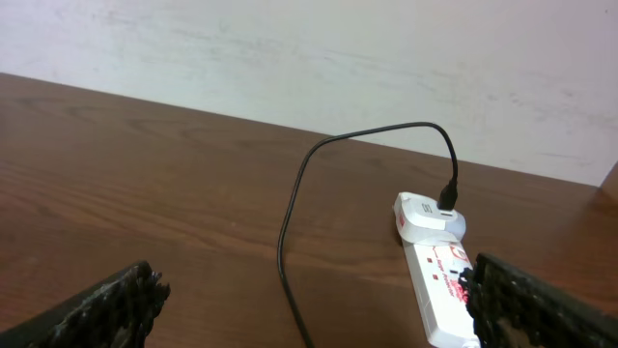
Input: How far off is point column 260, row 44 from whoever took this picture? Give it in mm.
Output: Point column 260, row 44 appears at a camera distance of 562 millimeters.
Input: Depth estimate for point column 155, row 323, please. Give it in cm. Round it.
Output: The estimated depth of point column 155, row 323 from the camera is 25 centimeters.
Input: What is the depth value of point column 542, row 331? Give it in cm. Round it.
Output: Point column 542, row 331 appears at a camera distance of 7 centimeters.
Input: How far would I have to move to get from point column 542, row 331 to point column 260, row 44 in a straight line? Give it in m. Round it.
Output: Between point column 542, row 331 and point column 260, row 44, the distance is 0.58 meters.
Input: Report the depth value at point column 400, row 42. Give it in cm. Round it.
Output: Point column 400, row 42 sits 54 centimeters from the camera.
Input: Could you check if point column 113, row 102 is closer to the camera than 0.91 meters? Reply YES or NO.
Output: YES
